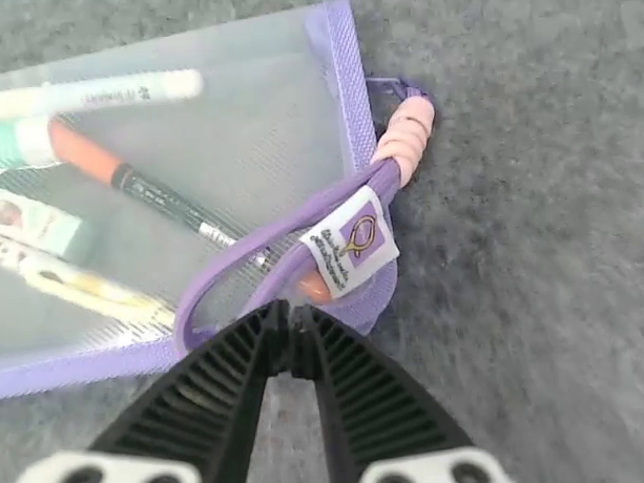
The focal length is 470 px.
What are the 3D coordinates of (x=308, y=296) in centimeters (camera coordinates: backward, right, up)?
(-16.0, -0.5, -1.9)

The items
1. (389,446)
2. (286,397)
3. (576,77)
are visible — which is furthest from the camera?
(576,77)

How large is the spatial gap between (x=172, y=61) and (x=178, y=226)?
79 millimetres

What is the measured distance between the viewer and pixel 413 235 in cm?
18.7

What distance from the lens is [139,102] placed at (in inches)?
8.35

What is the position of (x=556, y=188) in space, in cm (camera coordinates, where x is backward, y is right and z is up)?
(-18.8, 9.3, 2.1)

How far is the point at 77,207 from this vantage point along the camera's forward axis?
200mm

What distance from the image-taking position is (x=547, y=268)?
0.589 ft

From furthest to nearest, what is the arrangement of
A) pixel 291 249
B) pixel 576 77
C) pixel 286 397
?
1. pixel 576 77
2. pixel 286 397
3. pixel 291 249

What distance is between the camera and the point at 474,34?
0.21 meters

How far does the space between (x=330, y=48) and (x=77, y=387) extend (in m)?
0.17

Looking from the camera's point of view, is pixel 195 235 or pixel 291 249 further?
pixel 195 235

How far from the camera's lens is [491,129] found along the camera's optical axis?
197 millimetres

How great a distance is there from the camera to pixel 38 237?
19.7 centimetres

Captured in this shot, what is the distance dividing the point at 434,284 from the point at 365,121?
0.221 ft

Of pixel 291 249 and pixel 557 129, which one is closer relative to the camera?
pixel 291 249

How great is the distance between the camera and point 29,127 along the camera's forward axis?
21.1cm

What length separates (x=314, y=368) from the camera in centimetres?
11.4

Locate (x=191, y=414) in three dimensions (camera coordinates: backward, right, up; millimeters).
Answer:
(-89, -24, -32)

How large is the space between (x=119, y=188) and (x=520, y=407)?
178 millimetres

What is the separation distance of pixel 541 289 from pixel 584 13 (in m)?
0.13

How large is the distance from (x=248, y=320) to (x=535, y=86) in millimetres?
161

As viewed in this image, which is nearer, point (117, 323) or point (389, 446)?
point (389, 446)
